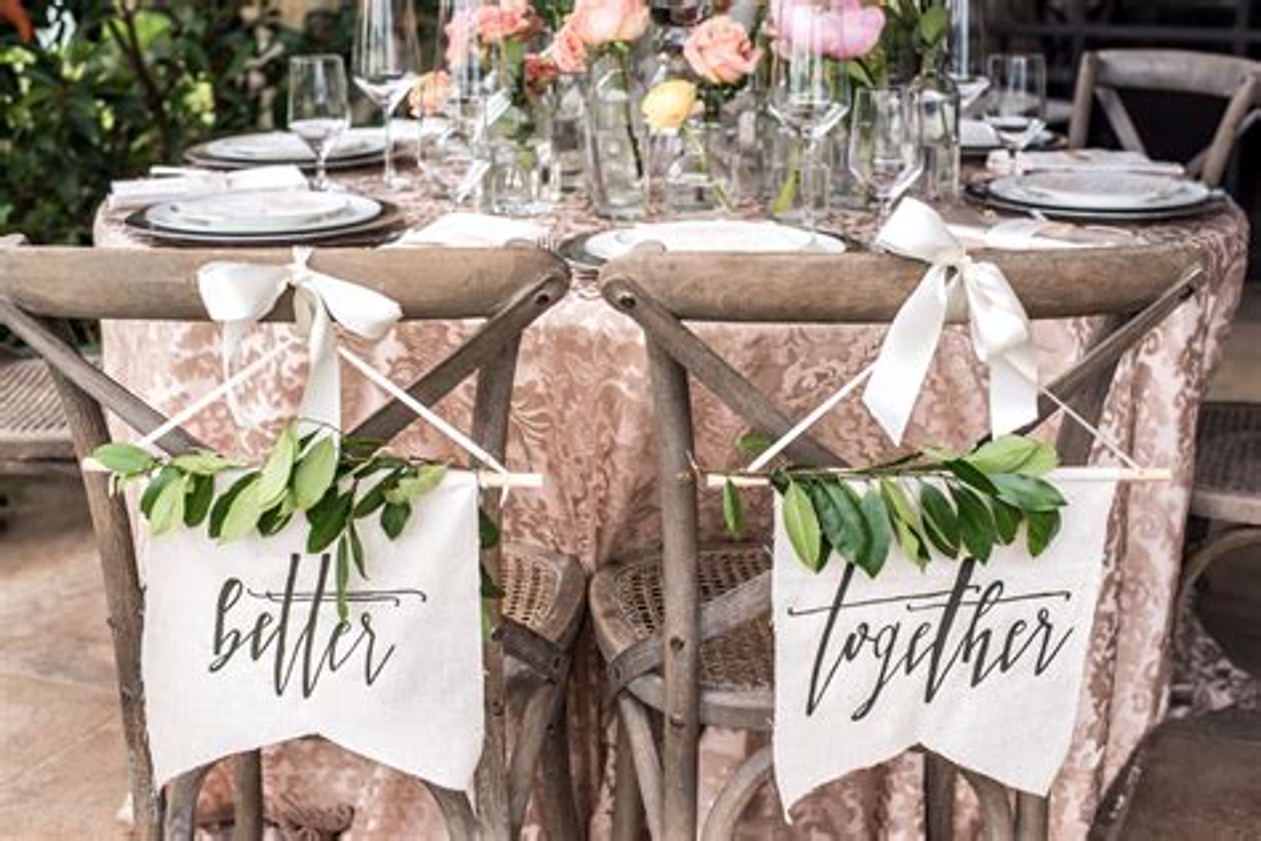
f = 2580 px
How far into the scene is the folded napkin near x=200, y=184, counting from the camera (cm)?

312.1

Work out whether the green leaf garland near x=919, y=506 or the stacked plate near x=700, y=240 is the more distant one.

stacked plate

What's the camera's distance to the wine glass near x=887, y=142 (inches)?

115.0

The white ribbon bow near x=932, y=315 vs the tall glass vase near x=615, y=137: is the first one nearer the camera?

Yes

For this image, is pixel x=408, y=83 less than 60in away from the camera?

No

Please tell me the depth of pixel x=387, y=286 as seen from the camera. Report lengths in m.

2.175

